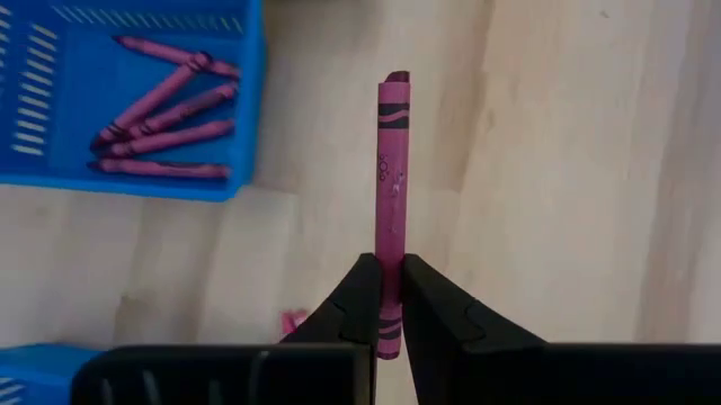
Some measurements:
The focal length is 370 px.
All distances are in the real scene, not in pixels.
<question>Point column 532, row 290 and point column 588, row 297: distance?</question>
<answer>3.2 cm</answer>
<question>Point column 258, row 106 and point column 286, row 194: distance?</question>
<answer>5.2 cm</answer>
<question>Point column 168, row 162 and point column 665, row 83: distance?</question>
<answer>29.2 cm</answer>
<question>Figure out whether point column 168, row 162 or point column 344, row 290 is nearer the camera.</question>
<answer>Point column 344, row 290</answer>
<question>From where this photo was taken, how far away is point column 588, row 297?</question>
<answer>20.5 cm</answer>
